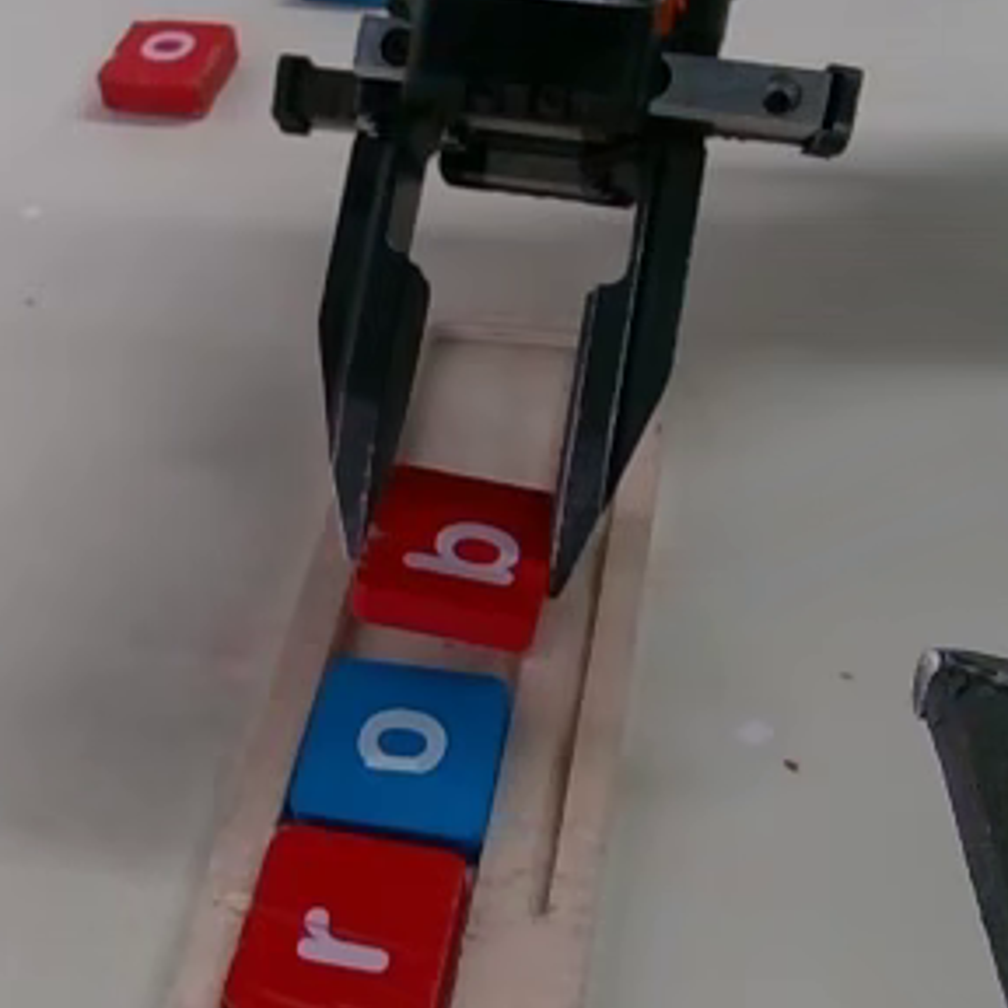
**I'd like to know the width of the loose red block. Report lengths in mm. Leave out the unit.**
34

